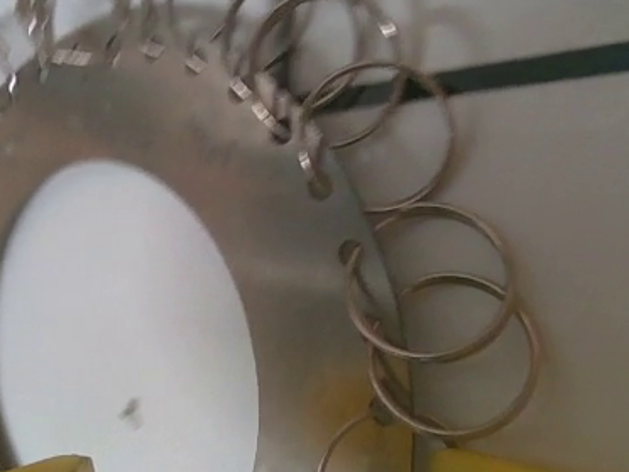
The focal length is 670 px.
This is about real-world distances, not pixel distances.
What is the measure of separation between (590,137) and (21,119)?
123mm

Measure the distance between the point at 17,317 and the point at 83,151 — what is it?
45 mm

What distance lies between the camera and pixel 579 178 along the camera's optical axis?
0.091m

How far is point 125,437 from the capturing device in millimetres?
133

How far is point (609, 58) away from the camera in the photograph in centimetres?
8.9

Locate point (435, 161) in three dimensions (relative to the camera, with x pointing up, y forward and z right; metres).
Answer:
(0.011, 0.101, 0.018)

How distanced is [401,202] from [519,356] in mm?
28

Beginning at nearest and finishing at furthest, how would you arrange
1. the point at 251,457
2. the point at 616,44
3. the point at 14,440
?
1. the point at 616,44
2. the point at 251,457
3. the point at 14,440

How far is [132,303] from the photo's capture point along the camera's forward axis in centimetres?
13.3

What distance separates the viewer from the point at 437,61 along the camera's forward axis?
0.101 meters

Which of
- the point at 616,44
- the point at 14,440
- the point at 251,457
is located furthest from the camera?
the point at 14,440

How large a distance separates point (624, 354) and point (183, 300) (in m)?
0.074

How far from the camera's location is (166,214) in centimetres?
12.8

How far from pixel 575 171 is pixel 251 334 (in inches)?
2.30

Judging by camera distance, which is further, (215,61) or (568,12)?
(215,61)

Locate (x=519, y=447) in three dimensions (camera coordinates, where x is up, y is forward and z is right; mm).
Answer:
(-29, 94, 28)

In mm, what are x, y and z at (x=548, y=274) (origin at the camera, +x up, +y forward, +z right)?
(-5, 93, 31)

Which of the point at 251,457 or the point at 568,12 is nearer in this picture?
the point at 568,12

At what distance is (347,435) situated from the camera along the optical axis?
0.352ft

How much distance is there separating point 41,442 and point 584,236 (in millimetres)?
123

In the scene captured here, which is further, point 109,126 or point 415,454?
point 109,126

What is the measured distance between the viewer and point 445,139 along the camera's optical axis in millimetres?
100

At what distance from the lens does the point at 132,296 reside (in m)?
0.133
